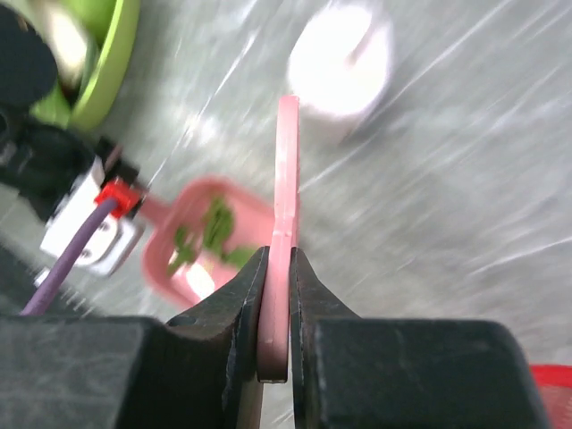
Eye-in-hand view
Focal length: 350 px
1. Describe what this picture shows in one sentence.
A black gripper holds a narrow pink object above a grey, marble-patterned surface, with a pink container holding something green, a white round object and a green container around it.
2. Could you check which is nearer to the camera, the spot at pixel column 108, row 253 or the spot at pixel column 355, row 210?
the spot at pixel column 108, row 253
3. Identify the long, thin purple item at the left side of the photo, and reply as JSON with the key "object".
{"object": "cable"}
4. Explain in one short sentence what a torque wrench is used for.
A torque wrench is used to tighten bolts or nuts to a set torque.
5. Estimate the distance from the camera to the spot at column 287, row 161.
16.1cm
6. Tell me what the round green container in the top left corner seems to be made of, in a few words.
Probably plastic
7. The spot at pixel column 289, row 152 or the spot at pixel column 507, row 227: which one is farther away from the camera?
the spot at pixel column 507, row 227
